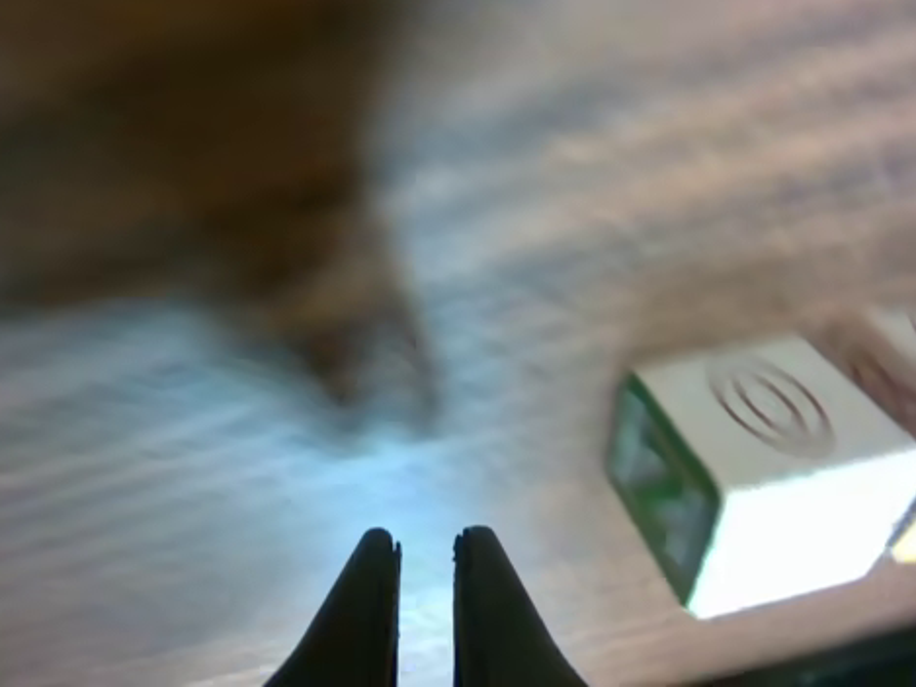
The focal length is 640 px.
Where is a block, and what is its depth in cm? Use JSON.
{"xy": [770, 473], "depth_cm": 8.5}
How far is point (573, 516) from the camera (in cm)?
13.0
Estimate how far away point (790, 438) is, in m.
0.089
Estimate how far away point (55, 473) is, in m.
0.095
